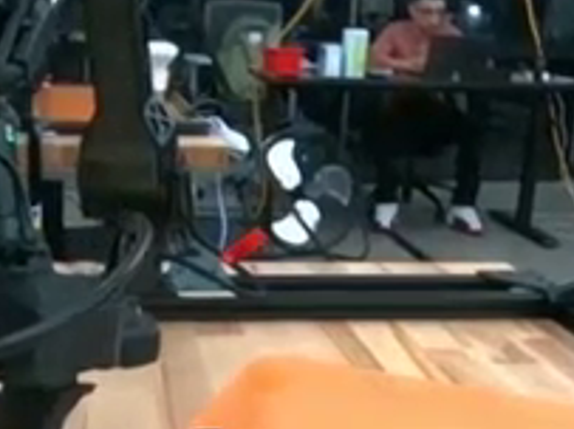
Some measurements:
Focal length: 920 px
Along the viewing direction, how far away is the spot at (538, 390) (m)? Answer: approximately 0.669m
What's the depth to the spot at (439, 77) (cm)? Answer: approximately 416.7cm
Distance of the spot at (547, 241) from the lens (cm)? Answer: approximately 439.2cm
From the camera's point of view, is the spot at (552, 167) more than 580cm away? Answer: no
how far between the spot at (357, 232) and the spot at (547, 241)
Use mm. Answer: approximately 998mm
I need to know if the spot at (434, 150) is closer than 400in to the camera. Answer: yes
